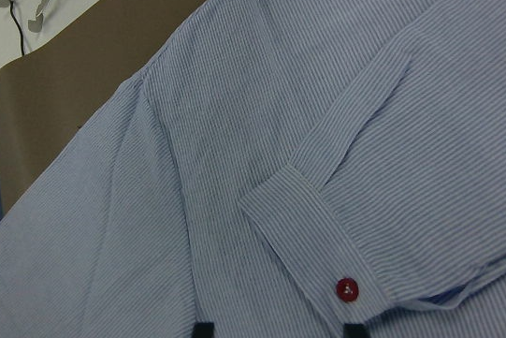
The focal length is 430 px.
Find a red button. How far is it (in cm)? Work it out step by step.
Position in the image: (346, 288)
Edges: (347, 278), (347, 302)
Apparent span = 302 − 278 = 24 px
Actual span ≈ 1.3 cm
Depth = focal length × actual span ÷ apparent span = 430 × 1.3 ÷ 24 = 23.3 cm
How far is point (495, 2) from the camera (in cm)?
25.8
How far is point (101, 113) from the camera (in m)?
0.390
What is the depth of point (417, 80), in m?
0.267
